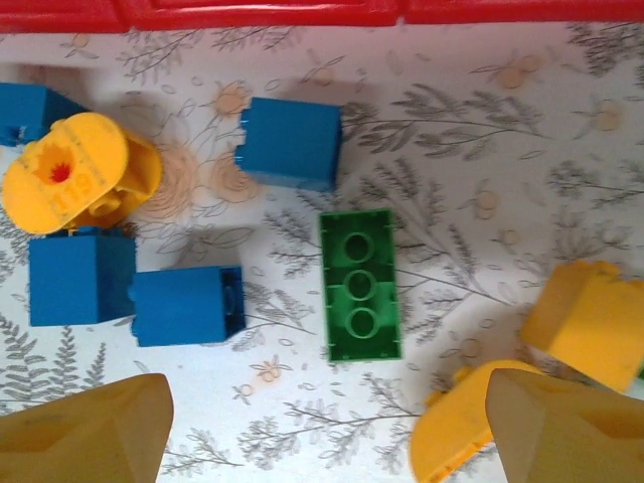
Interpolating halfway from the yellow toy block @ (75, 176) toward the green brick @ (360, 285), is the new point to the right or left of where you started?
Right.

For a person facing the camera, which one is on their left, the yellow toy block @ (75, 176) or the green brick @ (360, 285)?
The green brick.

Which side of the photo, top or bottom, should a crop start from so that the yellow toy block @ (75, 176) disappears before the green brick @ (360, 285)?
Top.

